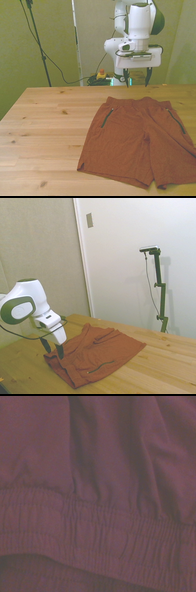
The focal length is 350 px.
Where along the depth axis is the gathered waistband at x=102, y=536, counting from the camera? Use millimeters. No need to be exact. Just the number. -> 235
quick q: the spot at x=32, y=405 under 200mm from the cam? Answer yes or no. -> no
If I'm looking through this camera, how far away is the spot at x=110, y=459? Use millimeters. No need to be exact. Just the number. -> 249
